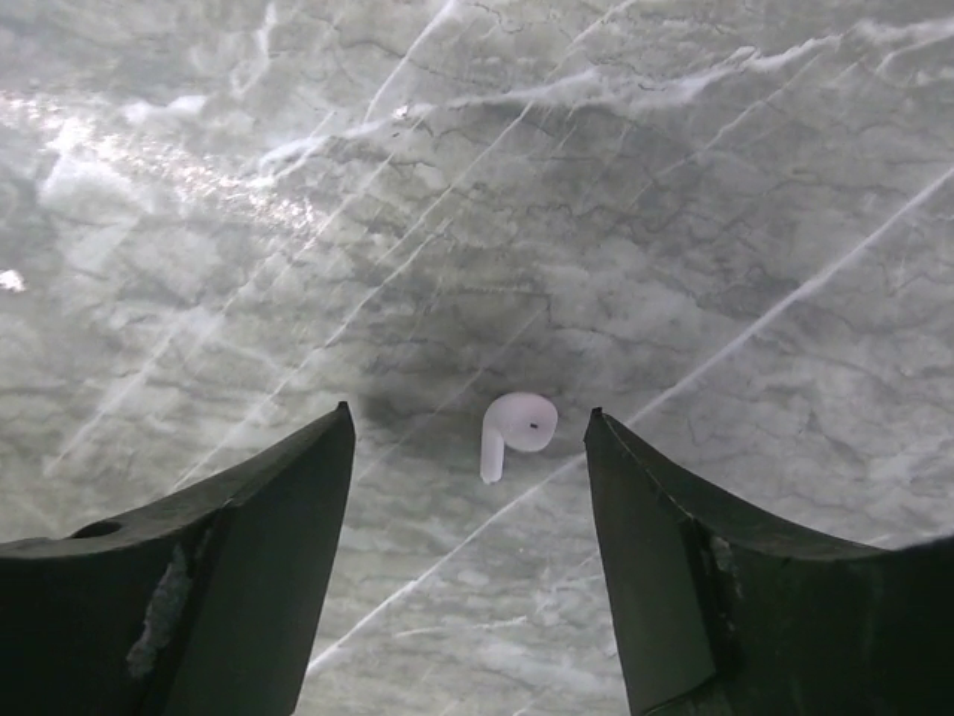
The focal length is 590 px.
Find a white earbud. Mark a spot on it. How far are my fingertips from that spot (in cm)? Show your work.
Where the fingertips would meet: at (466, 427), depth: about 14.9 cm
White earbud: at (517, 418), depth: about 16.1 cm
Ahead = object depth - fingertip depth = 16.1 - 14.9 = 1.2 cm
Right of the fingertips: about 1.4 cm
Down from the fingertips: about -0.1 cm
Total distance = sqrt(ahead^2 + right^2 + down^2) = sqrt(1.2^2 + 1.4^2 + (-0.1)^2) = 1.8 cm
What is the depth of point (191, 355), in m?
0.15
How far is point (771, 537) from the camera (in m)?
0.07
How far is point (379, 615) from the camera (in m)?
0.20
